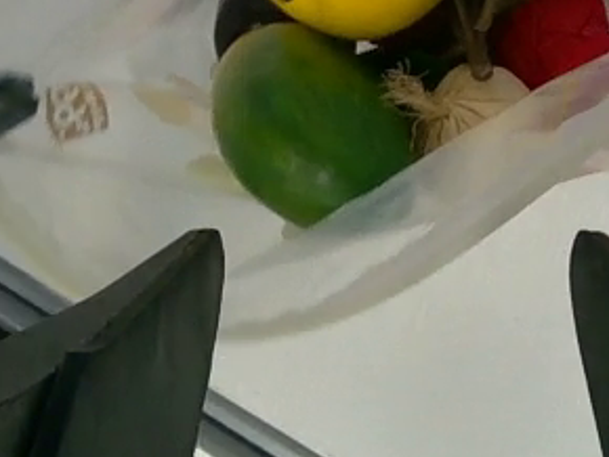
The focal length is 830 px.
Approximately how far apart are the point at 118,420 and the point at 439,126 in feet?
0.58

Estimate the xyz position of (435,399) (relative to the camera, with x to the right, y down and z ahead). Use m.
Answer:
(0.069, 0.089, 0.437)

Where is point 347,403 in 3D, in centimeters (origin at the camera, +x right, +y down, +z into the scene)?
(2.5, 9.6, 47.0)

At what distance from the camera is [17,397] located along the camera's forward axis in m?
0.08

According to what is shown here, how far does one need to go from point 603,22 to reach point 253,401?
336 mm

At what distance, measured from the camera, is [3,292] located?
0.63 metres

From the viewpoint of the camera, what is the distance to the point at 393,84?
26.6cm

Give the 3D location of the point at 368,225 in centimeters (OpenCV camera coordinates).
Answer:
(1.9, -0.1, 24.1)

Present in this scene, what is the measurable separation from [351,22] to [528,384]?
22.8cm

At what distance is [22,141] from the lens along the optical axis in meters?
0.25

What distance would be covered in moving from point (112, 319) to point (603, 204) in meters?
0.30

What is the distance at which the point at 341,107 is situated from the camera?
253 millimetres

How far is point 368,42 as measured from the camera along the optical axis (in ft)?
0.91

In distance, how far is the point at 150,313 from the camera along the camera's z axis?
0.364ft

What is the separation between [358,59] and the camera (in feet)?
0.89

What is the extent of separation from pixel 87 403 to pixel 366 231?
0.509 ft

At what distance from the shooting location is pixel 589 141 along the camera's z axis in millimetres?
202

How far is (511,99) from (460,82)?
18mm
